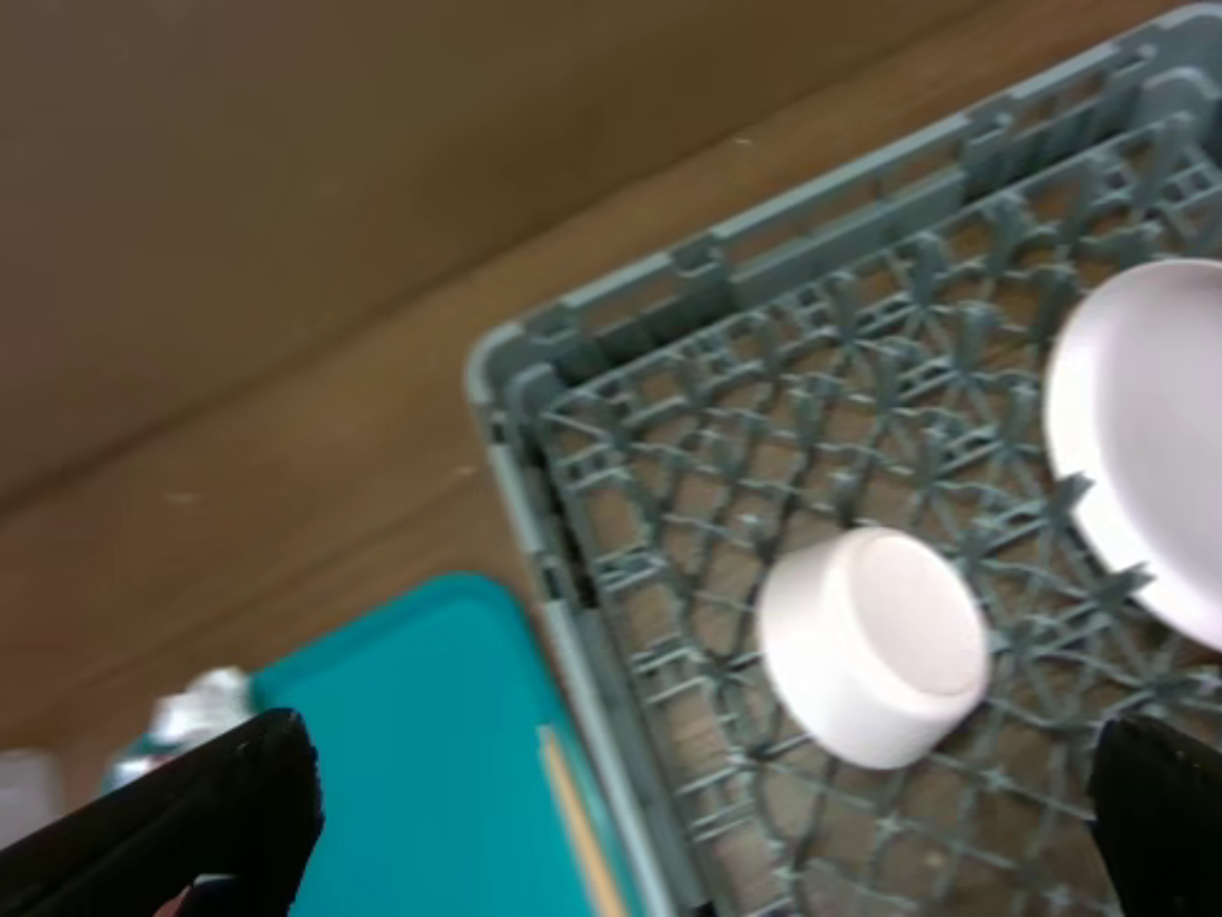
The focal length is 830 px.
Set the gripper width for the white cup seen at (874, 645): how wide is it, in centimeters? Around 11.0cm.
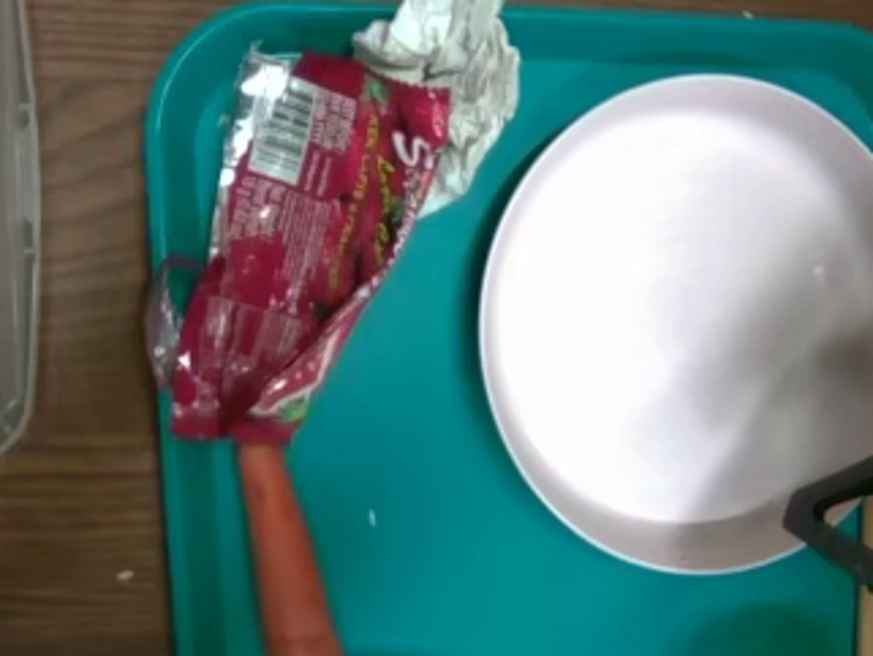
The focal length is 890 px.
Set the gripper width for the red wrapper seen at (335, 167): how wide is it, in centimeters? Around 5.9cm.
